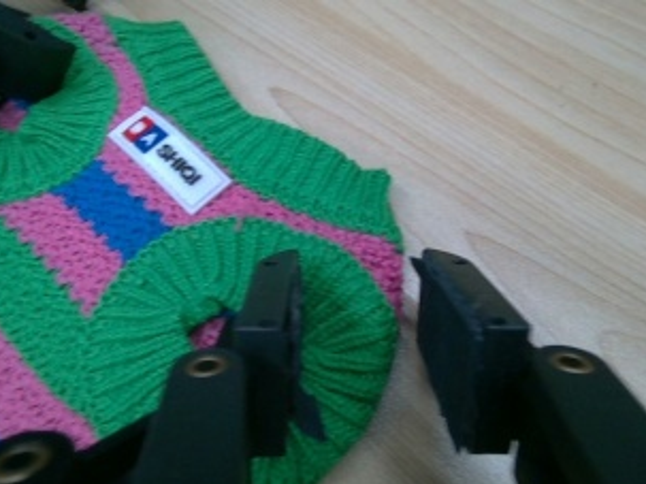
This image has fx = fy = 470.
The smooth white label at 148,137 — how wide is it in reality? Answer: Somewhere near 1.4 cm.
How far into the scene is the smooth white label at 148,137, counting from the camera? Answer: I'd estimate 13.0 cm.
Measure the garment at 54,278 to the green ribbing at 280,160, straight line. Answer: The distance is about 6.4 cm.
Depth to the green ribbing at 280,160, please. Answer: About 12.7 cm.
